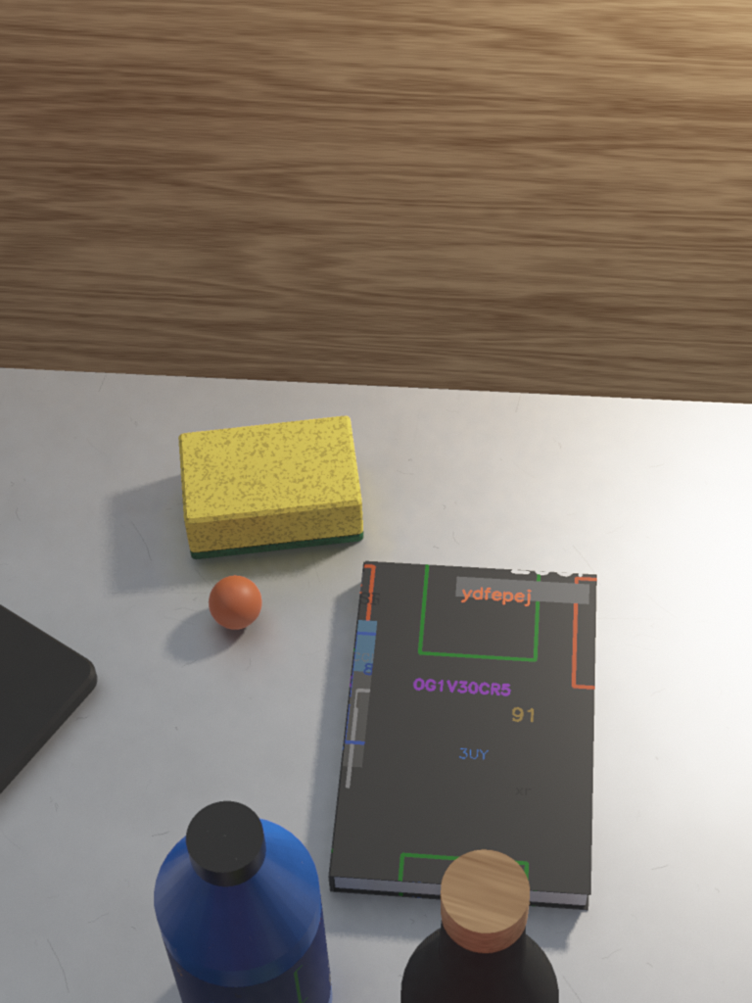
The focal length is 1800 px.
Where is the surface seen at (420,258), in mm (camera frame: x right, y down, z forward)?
(32, -176, 1301)

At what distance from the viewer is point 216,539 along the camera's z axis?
37.61 inches

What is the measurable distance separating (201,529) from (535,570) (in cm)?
17.9

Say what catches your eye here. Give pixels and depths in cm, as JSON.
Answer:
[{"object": "book", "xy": [468, 730], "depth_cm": 88.3}, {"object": "bottle", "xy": [242, 912], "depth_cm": 70.1}]

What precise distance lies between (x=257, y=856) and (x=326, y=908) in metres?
0.175

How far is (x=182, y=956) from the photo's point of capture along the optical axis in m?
0.716

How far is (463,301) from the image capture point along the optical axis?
133.4 centimetres

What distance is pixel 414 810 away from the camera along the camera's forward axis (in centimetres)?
85.8

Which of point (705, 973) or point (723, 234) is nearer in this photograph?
point (705, 973)

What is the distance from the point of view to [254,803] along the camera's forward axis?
0.883 metres

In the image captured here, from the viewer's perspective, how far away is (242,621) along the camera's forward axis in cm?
92.6

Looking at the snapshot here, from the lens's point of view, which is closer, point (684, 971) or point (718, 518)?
point (684, 971)

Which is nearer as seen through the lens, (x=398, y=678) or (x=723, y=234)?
(x=398, y=678)

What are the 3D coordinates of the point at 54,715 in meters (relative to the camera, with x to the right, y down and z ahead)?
(-0.161, 0.107, 0.901)

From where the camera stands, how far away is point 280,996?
743 millimetres

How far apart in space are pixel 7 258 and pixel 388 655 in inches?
22.59

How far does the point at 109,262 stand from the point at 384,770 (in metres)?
0.589

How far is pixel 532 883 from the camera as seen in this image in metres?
0.835
